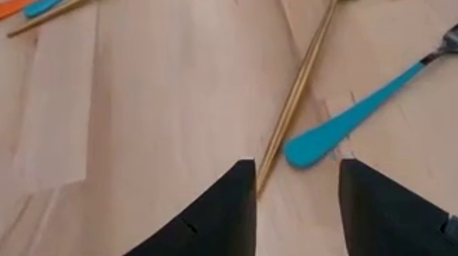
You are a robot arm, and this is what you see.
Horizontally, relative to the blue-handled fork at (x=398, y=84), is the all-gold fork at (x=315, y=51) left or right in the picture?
Left
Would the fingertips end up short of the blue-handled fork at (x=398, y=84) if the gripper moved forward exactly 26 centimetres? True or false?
False
